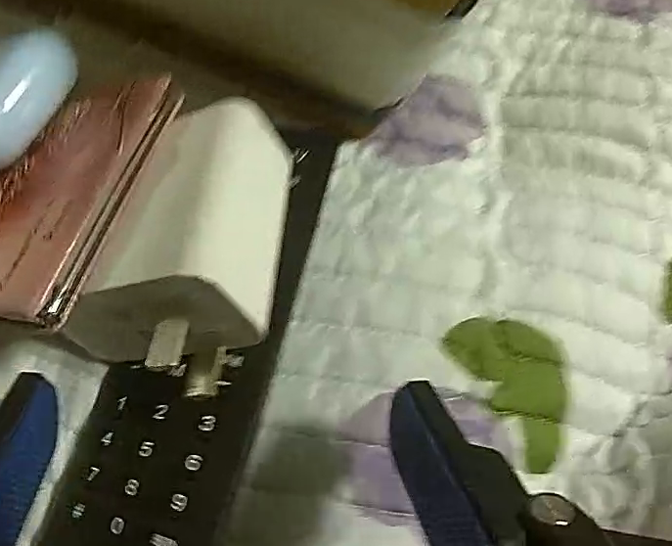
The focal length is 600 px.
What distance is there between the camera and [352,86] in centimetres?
16.8

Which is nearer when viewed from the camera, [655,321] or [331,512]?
[331,512]

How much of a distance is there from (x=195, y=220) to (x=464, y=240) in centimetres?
9.0

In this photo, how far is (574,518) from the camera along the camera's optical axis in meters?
0.076

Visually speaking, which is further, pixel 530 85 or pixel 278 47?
pixel 530 85

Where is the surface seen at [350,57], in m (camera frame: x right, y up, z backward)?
(0.005, 0.057, -0.155)

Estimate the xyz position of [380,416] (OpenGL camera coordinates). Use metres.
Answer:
(0.012, -0.035, -0.147)

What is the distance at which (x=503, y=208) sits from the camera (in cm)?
18.6

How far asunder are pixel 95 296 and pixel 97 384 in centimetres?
3.7

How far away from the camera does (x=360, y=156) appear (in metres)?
0.188

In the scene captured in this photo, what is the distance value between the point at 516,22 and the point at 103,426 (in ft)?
0.660

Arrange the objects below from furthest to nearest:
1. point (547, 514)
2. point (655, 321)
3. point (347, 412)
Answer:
point (655, 321) > point (347, 412) > point (547, 514)

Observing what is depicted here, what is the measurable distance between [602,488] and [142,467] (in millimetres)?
121

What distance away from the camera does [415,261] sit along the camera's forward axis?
0.559 feet

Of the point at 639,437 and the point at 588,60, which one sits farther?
the point at 588,60

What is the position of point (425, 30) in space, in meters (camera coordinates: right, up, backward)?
(0.024, 0.059, -0.140)

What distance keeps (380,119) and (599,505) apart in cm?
13.5

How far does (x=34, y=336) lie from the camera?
14.2 centimetres

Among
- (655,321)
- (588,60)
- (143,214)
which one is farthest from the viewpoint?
(588,60)

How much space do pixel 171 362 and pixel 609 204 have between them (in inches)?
6.04

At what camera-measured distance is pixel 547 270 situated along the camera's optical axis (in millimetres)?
175

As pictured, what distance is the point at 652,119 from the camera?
196 millimetres

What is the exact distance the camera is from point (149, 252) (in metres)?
0.114
